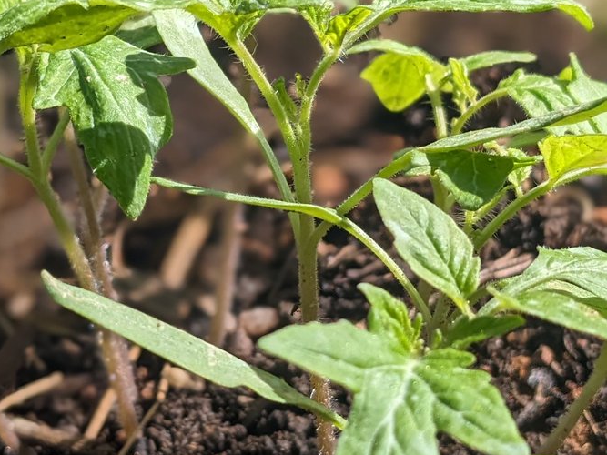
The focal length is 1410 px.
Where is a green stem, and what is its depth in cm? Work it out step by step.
Pixel: (74, 244)
Opposite edges: (18, 54), (133, 430)
Size in pixels = √((133 − 18)² + (430 − 54)²) = 393 px
Real size ≈ 5.1 cm
Depth = focal length × real size ÷ size in pixels = 1410 × 5.1 ÷ 393 = 18.3 cm
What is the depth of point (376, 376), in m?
0.13
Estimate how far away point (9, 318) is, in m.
0.24
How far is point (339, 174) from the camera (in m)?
0.25
